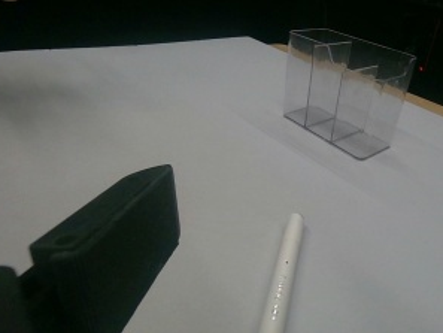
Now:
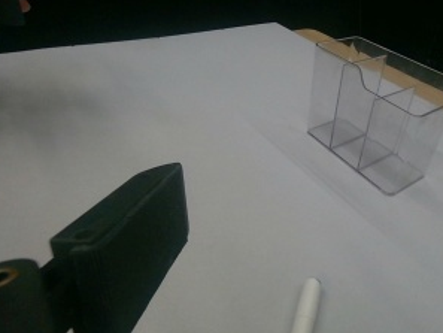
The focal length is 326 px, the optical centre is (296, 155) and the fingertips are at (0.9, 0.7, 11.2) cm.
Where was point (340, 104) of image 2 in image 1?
[311, 94]
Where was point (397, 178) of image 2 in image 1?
[366, 147]
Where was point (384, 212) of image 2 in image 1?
[357, 173]
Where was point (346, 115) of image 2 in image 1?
[318, 103]
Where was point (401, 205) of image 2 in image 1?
[372, 167]
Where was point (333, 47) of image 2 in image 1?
[305, 34]
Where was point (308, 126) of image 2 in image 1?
[283, 111]
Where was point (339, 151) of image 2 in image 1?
[313, 129]
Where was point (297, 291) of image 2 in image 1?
[282, 228]
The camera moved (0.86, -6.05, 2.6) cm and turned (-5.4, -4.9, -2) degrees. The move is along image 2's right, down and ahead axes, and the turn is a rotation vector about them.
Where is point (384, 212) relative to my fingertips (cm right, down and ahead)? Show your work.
In image 1: (357, 173)
Lens distortion: small
Corrected for the turn = (357, 173) rotated by (5.4, 4.9, 2) degrees = (386, 145)
Shift in y = 145 - 212 = -67 px
Pixels from centre = 145 - 155 = -10 px
Depth = (focal length * move down - pixels from centre * move ahead) / shift = (326 * (-6.05) - (-10) * 2.6) / (-67) = (-1972.3 - (-26)) / (-67) = -1946.3 / (-67) = 29.0 cm
Right of the camera = (x - centre x) * depth / focal length = (384 - 296) * 29.0 / 326 = 7.8 cm
Down from the camera = (y - centre y) * depth / focal length = (212 - 155) * 29.0 / 326 = 5.1 cm
Offset = (right, down, depth) - fingertips = (7.8, 5.1, 29.0) - (0.9, 0.7, 11.2) = (6.9, 4.4, 17.8) cm
Between the fingers? no
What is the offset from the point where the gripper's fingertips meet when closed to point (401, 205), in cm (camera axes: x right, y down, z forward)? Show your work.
In image 1: (372, 167)
Lens distortion: small
Corrected for the turn = (372, 167) rotated by (5.4, 4.9, 2) degrees = (402, 139)
Shift in y = 139 - 205 = -66 px
Pixels from centre = 139 - 155 = -16 px
Depth = (focal length * move down - pixels from centre * move ahead) / shift = (326 * (-6.05) - (-16) * 2.6) / (-66) = (-1972.3 - (-41.6)) / (-66) = -1930.7 / (-66) = 29.3 cm
Right of the camera = (x - centre x) * depth / focal length = (401 - 296) * 29.3 / 326 = 9.4 cm
Down from the camera = (y - centre y) * depth / focal length = (205 - 155) * 29.3 / 326 = 4.5 cm
Offset = (right, down, depth) - fingertips = (9.4, 4.5, 29.3) - (0.9, 0.7, 11.2) = (8.5, 3.8, 18.1) cm
Between the fingers? no
